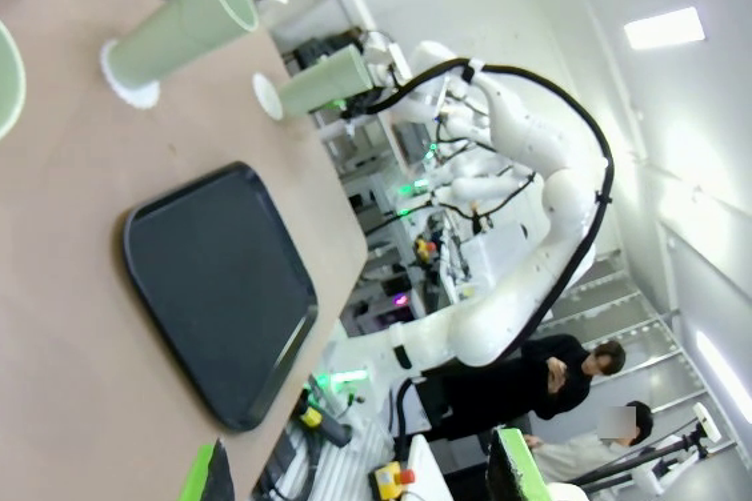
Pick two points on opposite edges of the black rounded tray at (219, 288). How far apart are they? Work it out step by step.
Actual size ≈ 26.6 cm
Edge pixels: (176, 189), (278, 393)
Size in the image = √((278 − 176)² + (393 − 189)²) = 228 px
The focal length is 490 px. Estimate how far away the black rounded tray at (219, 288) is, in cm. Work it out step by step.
Depth = focal length × actual size ÷ size in the image = 490 × 26.6 ÷ 228 = 57.2 cm
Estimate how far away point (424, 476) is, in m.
1.189
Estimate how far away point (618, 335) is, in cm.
396.0
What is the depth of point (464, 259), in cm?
258.0
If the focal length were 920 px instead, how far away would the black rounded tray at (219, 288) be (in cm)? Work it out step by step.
Depth = focal length × actual size ÷ size in the image = 920 × 26.6 ÷ 228 = 107.3 cm
